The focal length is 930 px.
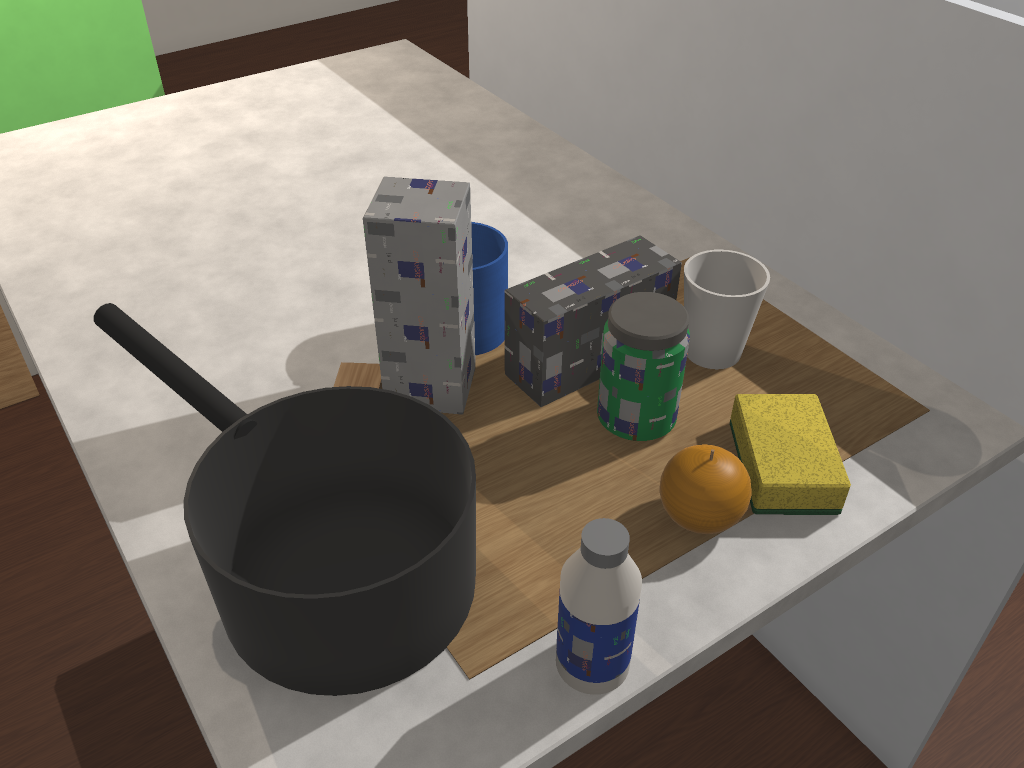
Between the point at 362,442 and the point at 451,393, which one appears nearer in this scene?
the point at 362,442

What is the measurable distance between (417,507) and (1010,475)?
2.290 ft

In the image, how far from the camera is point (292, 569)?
72.7 centimetres

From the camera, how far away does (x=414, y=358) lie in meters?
0.831

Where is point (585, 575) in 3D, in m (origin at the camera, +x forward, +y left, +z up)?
(0.588, -0.046, -0.121)

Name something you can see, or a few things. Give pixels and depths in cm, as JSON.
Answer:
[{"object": "box", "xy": [576, 315], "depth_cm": 83.2}, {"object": "bottle", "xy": [598, 609], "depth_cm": 58.9}]

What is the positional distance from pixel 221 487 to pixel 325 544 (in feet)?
0.325

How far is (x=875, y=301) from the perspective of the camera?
1.122 metres

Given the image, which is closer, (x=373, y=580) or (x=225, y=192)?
(x=373, y=580)

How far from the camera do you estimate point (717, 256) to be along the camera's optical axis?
0.911 meters

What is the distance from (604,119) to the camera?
1432 millimetres

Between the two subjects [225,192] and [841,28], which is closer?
[841,28]

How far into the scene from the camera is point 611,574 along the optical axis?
0.583 meters

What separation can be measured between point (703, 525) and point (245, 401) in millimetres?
442

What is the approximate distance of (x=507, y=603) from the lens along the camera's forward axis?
708 mm

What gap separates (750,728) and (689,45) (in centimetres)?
103.7

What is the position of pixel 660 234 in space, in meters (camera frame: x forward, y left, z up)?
(1.114, -0.178, 0.179)

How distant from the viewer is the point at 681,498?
28.57 inches
